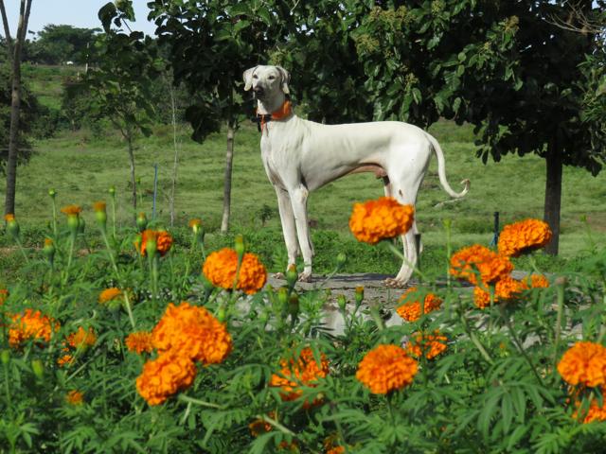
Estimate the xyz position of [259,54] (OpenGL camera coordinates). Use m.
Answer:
(-0.53, 2.14, -11.62)

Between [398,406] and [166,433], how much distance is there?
728 mm

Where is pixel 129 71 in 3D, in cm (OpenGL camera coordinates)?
(-234, 209, -1262)

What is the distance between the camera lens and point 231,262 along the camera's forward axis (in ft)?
8.69

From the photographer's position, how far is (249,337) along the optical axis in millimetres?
2848

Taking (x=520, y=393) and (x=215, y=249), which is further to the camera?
(x=215, y=249)

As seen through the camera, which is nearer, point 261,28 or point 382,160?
point 382,160

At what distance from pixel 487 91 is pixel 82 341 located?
962 centimetres

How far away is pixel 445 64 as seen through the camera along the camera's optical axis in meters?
10.9

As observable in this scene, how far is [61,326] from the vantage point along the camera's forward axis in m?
3.19

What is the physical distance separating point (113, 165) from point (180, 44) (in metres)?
22.3

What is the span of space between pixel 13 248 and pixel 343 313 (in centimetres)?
994

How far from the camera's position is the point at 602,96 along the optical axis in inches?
461

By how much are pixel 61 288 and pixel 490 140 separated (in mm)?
10444

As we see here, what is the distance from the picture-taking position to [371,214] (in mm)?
2412

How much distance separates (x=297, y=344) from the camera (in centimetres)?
282

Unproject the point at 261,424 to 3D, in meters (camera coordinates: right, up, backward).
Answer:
(-0.11, -0.53, -2.53)

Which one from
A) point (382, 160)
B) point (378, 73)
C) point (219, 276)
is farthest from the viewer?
point (378, 73)

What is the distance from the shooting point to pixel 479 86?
1152cm

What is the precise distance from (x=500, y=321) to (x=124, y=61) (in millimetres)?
10218

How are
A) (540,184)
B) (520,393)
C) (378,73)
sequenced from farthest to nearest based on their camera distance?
1. (540,184)
2. (378,73)
3. (520,393)

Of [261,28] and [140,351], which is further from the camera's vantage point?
[261,28]

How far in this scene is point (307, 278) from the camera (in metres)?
7.58
